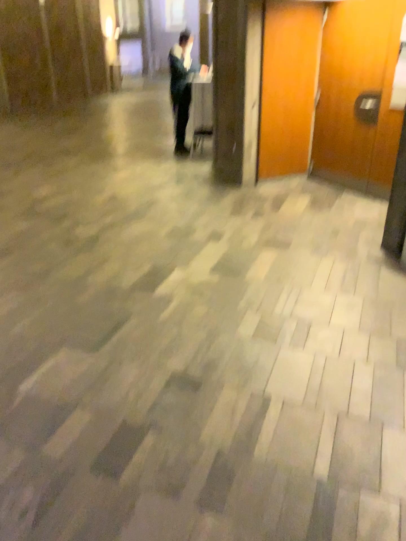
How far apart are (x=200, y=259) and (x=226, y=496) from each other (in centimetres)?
244

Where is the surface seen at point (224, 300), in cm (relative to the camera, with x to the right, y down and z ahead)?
(17, 27, 339)

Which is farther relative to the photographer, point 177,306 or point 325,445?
point 177,306

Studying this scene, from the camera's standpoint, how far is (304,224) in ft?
16.2

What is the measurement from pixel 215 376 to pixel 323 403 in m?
0.60

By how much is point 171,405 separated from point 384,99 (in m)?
4.10

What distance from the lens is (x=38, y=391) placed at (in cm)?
247

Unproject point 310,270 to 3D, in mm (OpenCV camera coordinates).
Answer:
(934, 51, 3859)

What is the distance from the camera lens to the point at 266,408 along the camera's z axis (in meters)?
2.32

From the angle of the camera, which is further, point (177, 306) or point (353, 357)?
point (177, 306)

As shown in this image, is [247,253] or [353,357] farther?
[247,253]

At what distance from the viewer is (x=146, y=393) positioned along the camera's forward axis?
244 cm

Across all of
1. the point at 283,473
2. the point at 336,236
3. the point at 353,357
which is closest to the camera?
the point at 283,473

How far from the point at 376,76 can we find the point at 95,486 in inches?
191

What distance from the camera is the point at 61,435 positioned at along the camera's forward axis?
2.16m

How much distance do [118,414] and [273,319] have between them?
130cm

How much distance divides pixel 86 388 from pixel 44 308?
1.06m

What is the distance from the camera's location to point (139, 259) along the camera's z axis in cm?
411

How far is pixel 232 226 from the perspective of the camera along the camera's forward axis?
4863 mm

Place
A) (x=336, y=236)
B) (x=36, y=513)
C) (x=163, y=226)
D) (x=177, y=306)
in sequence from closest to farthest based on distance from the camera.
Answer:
(x=36, y=513)
(x=177, y=306)
(x=336, y=236)
(x=163, y=226)

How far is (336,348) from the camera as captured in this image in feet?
9.14

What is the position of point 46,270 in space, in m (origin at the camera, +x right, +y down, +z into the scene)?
(-1.36, 0.05, 3.94)

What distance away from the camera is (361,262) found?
402 centimetres
